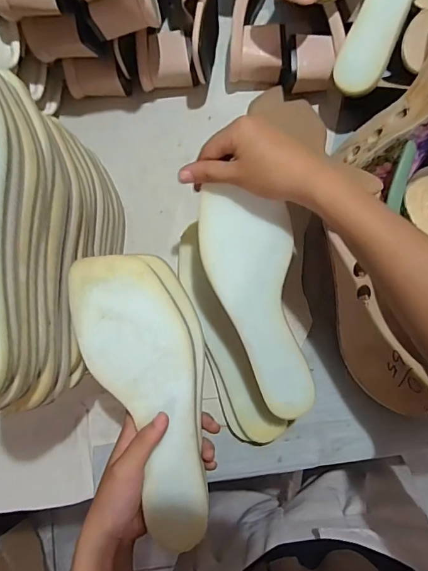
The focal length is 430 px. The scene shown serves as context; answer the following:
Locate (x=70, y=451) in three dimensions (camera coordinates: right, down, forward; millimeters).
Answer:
(-151, 179, 479)

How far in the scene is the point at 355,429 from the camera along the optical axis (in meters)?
0.456

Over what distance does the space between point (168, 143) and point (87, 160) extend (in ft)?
0.427

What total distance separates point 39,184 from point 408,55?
37.8 cm

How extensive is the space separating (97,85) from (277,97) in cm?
21.0

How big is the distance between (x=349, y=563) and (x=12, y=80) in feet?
1.500

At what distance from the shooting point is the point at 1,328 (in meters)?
0.275

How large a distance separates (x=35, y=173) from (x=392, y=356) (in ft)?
1.234

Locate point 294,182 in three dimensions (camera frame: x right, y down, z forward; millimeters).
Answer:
(63, -78, 323)

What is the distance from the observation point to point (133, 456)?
1.101 ft

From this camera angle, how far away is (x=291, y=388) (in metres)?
0.391

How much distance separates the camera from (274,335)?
38.5 centimetres

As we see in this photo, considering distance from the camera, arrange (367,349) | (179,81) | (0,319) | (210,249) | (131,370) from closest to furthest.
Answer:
1. (0,319)
2. (131,370)
3. (210,249)
4. (367,349)
5. (179,81)

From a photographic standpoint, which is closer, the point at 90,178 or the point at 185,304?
the point at 185,304

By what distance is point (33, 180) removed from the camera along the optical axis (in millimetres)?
319

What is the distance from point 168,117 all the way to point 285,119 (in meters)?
0.142

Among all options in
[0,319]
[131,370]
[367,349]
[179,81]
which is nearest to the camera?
[0,319]

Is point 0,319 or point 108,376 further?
point 108,376

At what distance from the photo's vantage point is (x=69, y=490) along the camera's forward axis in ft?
1.557

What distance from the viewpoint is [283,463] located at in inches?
18.05

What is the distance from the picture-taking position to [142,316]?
354mm

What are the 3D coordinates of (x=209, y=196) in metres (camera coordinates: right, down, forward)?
(-0.001, -0.077, 0.380)

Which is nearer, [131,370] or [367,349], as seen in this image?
[131,370]
